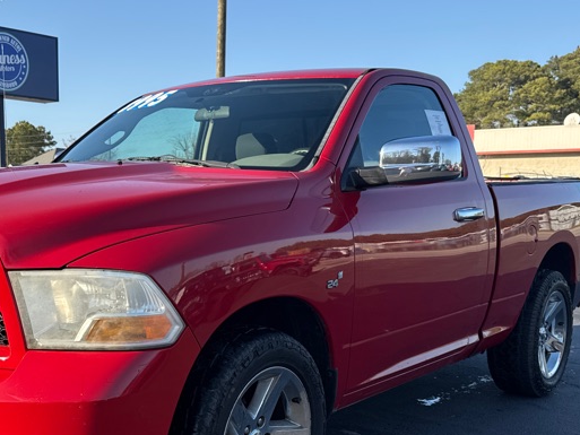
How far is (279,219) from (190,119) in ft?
4.47

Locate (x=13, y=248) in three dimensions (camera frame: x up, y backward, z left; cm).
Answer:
(-9, -239, 84)

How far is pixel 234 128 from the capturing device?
156 inches

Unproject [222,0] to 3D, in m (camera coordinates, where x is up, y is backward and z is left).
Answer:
(4.90, -18.79, 1.57)

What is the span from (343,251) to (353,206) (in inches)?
9.4

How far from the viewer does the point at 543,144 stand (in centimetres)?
5589

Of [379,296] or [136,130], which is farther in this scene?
[136,130]

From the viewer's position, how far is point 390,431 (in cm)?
454

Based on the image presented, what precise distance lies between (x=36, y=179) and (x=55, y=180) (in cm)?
8

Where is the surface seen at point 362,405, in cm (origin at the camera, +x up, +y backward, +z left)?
(-116, -502, -44)

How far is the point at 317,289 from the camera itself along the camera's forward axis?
10.3ft

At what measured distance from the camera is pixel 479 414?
5.02m

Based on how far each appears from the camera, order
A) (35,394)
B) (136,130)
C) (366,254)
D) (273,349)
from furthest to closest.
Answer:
1. (136,130)
2. (366,254)
3. (273,349)
4. (35,394)

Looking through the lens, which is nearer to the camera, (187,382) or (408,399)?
(187,382)

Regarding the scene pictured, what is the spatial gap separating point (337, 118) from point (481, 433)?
6.79ft

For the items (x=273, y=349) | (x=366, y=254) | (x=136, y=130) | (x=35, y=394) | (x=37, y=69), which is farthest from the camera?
(x=37, y=69)

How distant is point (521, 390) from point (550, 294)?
0.64m

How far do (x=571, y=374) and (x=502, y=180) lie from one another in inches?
71.2

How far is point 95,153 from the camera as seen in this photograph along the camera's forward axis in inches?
166

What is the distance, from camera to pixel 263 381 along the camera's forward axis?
2.94 metres

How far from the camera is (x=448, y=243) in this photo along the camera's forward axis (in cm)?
411

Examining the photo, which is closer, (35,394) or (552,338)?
(35,394)

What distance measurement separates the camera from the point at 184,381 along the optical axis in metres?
2.55
